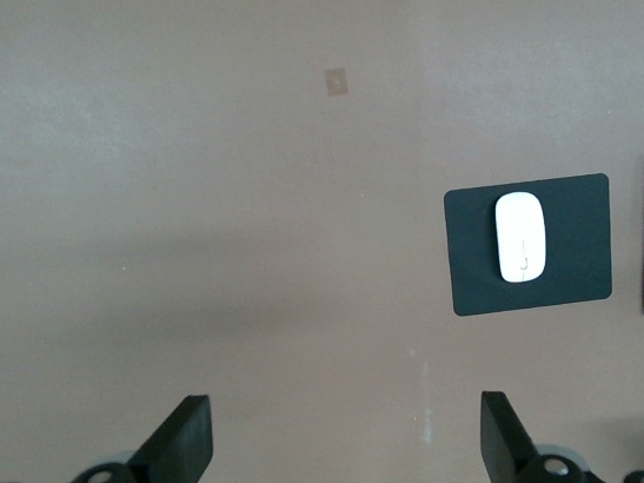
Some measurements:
Does the mouse have a width larger than 6 inches? Nope.
i need the depth for the mouse
Round it. 22 inches.
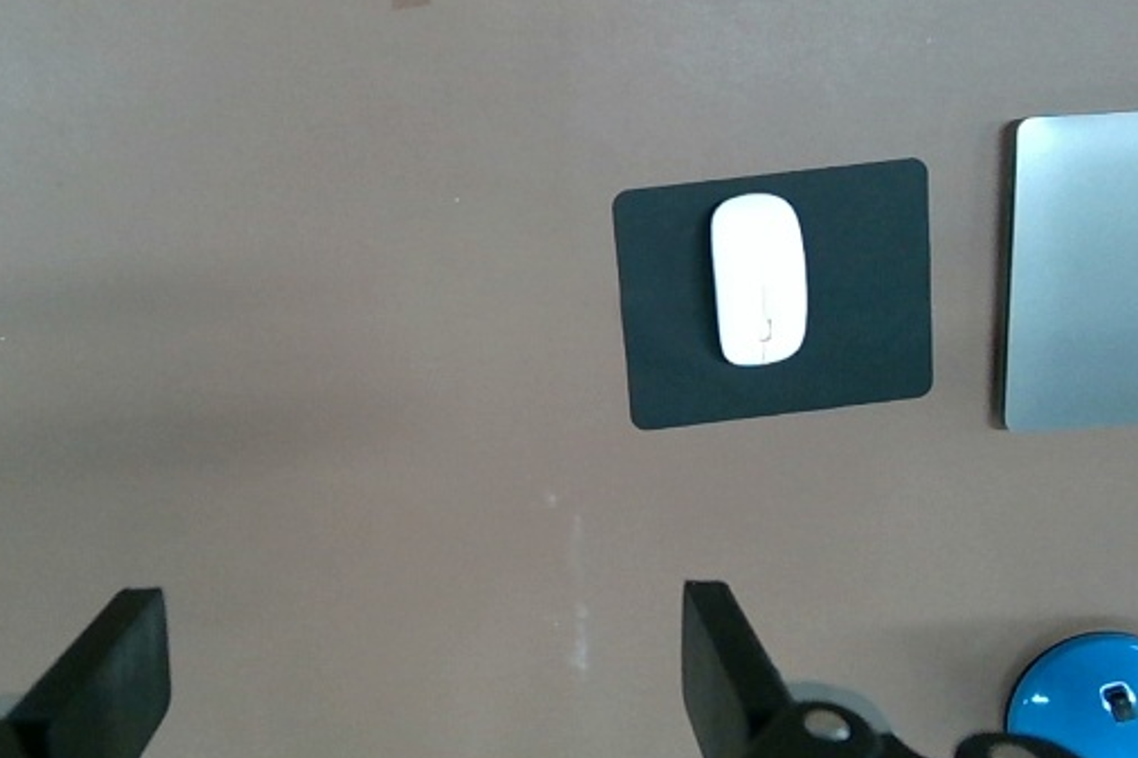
i need the depth for the mouse located at (759, 255)
Round it. 22 inches.
